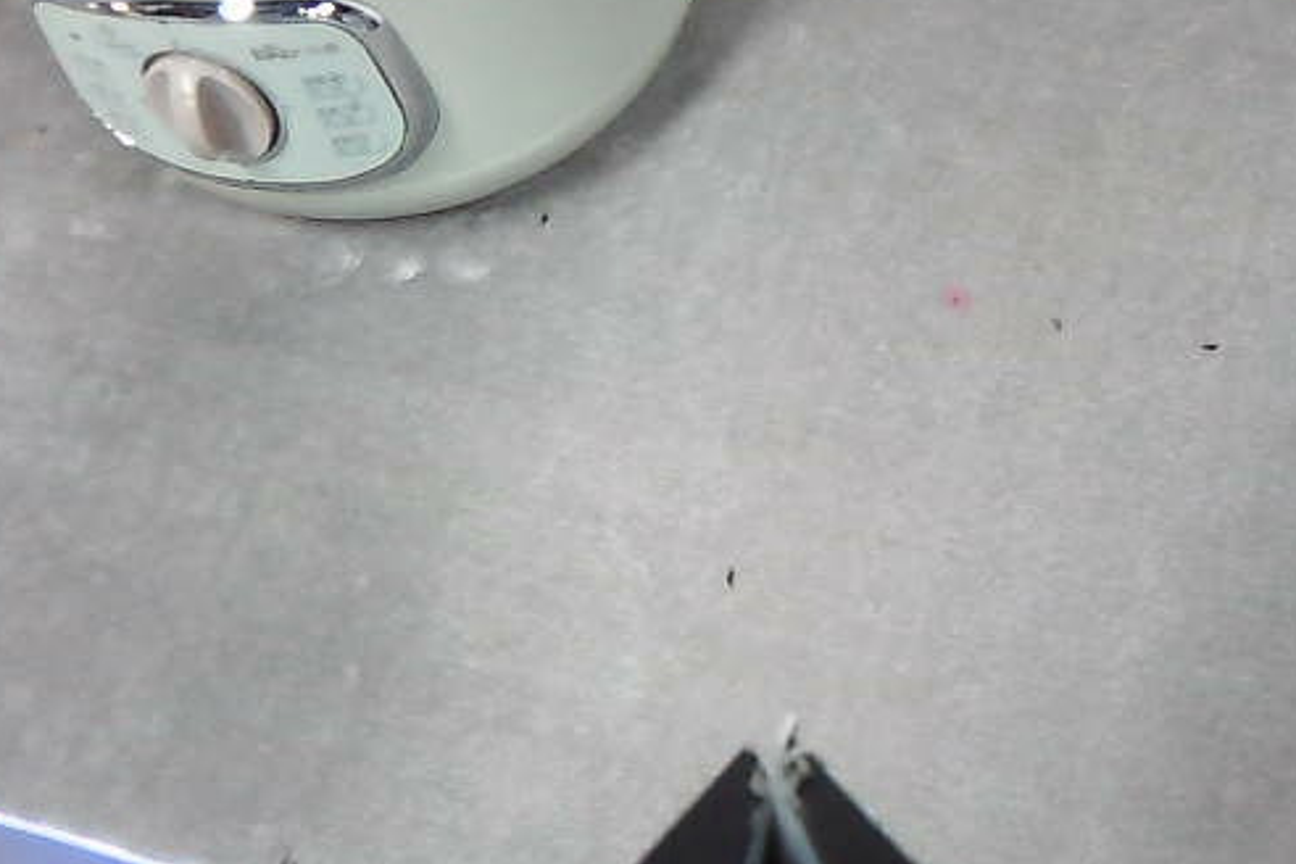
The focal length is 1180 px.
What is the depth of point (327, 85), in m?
0.36
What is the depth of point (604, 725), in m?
0.37
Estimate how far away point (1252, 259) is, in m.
0.42
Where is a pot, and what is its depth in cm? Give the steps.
Location: (399, 48)
Edges: (61, 69), (657, 69)
Size in the image = 657 − 61 = 596 px
Real size ≈ 19.2 cm
Distance from the camera = focal length × real size ÷ size in the image = 1180 × 19.2 ÷ 596 = 38.0 cm
